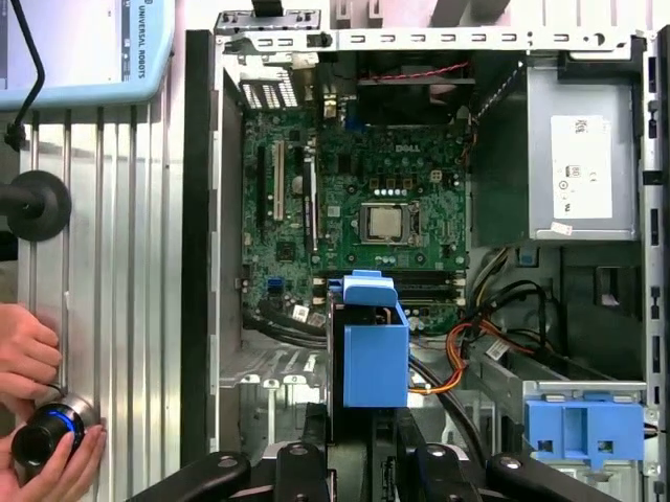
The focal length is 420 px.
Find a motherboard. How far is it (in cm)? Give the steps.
Position in the image: (345, 196)
Endpoints: (244, 213), (465, 229)
Apparent size = sqrt((465 - 244)^2 + (229 - 213)^2) = 222 px
Actual size ≈ 24.3 cm
Depth = focal length * actual size / apparent size = 420 * 24.3 / 222 = 46.0 cm
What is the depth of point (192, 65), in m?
0.31
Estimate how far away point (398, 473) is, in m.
0.12
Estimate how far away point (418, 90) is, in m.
0.33
